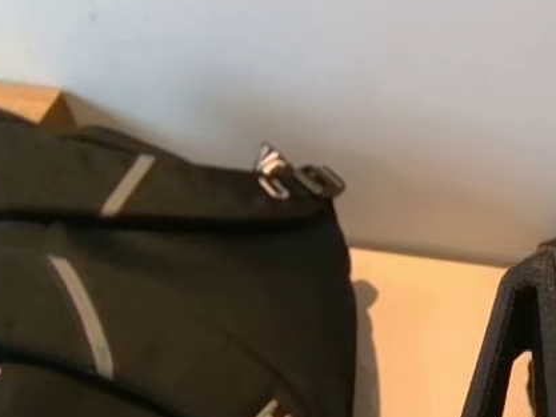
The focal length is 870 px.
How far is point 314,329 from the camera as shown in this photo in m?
0.589

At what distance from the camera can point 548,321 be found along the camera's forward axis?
0.100 meters

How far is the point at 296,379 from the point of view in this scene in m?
0.542

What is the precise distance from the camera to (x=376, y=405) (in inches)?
27.76

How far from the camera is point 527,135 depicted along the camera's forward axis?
2.237ft

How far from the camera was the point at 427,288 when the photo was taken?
2.578 ft

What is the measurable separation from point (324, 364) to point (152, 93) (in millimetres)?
322

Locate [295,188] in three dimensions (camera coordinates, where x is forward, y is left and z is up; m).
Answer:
(0.680, -0.016, 0.014)

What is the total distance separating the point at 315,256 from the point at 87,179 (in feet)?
0.533

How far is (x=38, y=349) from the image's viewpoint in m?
0.497

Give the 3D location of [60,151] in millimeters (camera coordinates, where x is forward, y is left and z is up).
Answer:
(616, 134, 34)

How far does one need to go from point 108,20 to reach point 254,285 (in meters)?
0.276

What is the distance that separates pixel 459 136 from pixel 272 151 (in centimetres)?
15.0

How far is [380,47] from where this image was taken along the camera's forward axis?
2.216 feet

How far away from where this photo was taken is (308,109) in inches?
29.25

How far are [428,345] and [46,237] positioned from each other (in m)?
0.331

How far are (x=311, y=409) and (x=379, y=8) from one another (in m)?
0.299

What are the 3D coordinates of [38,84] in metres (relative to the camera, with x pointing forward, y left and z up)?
(0.832, 0.196, 0.102)
